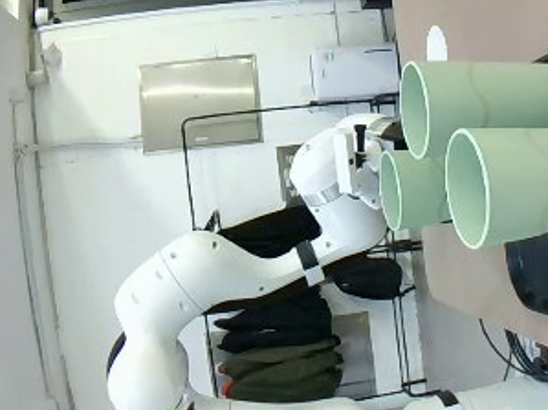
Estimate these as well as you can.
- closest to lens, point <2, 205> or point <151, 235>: point <2, 205>
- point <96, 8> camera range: 14 feet
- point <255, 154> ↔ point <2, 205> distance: 5 feet
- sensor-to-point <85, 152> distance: 14 feet
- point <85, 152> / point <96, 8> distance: 3 feet
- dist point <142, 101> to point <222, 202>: 3 feet
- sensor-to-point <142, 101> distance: 14 feet
